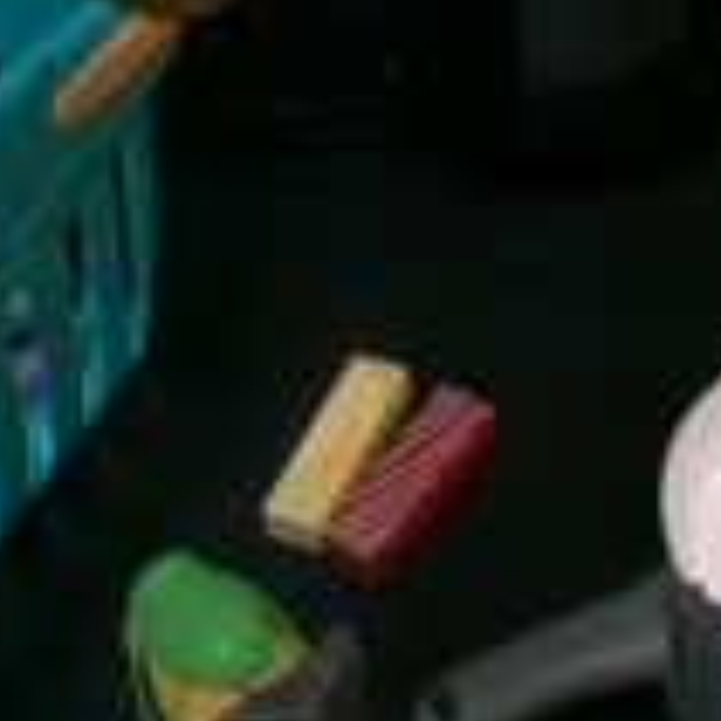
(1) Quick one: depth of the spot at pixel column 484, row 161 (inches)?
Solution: Roughly 21.6 in.
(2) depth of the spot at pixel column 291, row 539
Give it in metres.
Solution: It's about 0.401 m away.
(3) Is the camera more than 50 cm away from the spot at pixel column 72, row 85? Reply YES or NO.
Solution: NO
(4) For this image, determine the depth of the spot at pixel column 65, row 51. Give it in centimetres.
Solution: The depth is 39.2 cm.
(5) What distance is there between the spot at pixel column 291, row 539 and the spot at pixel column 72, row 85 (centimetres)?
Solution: approx 14.1 cm
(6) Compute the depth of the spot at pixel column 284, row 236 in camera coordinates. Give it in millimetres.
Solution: Looks like 541 mm.
